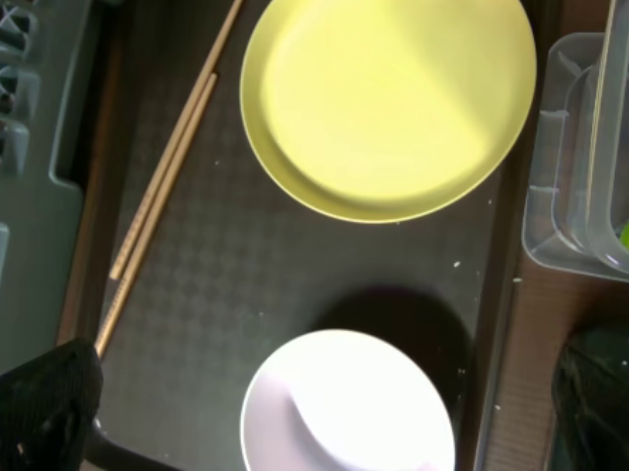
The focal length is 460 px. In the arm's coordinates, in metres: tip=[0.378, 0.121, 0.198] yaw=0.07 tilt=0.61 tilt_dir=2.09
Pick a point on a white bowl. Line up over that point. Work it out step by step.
White bowl: pixel (344, 412)
Spot straight below the gripper: (414, 305)
Offset right in the image ~ -0.044 m
Offset up in the image ~ -0.069 m
Image right, in the arm's axes = (cos(yaw), sin(yaw)) = (cos(0.07), sin(0.07)) = (0.998, 0.070)
Image up, in the arm's axes = (-sin(yaw), cos(yaw)) = (-0.070, 0.998)
Move = offset right * image right + offset up * image up = -0.044 * (0.998, 0.070) + (-0.069) * (-0.070, 0.998) = (-0.039, -0.072) m
New position = tip + move = (0.378, 0.121) + (-0.039, -0.072) = (0.339, 0.049) m
Distance to move = sqrt((-0.039)**2 + (-0.072)**2) = 0.082 m
Lined up already (within 0.02 m)? 0.082 >= 0.02, so no
